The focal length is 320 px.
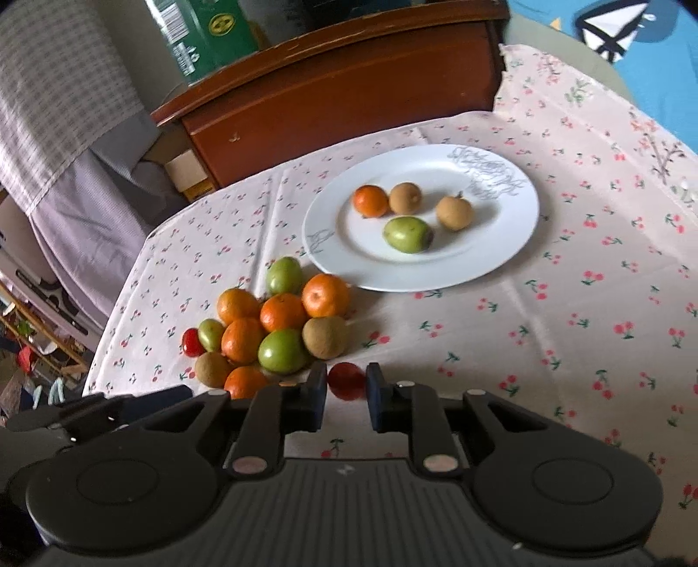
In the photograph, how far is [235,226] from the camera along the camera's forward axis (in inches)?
14.62

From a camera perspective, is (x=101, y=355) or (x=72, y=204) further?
(x=72, y=204)

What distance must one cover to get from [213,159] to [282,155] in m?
0.104

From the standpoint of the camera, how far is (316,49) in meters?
0.302

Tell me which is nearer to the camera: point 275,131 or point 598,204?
point 598,204

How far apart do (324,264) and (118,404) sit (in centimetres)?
17.7

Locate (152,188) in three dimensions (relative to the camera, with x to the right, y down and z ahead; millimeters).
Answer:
(-386, -210, 544)

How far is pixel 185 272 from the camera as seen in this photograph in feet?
1.126

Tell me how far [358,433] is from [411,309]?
0.088m

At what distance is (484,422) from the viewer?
70 millimetres

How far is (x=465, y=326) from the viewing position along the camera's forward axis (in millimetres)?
188

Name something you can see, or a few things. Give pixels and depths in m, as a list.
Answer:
- white plate (502,253): 0.201 m
- red cherry tomato (347,380): 0.139 m

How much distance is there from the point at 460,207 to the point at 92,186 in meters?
0.636

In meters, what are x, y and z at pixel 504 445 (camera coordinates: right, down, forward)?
(0.035, 0.033, 0.059)

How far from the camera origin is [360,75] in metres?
0.341

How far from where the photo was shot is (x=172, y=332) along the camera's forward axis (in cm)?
28.1

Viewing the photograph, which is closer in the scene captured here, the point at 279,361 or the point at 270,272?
the point at 279,361

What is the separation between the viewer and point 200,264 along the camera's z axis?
34.3cm
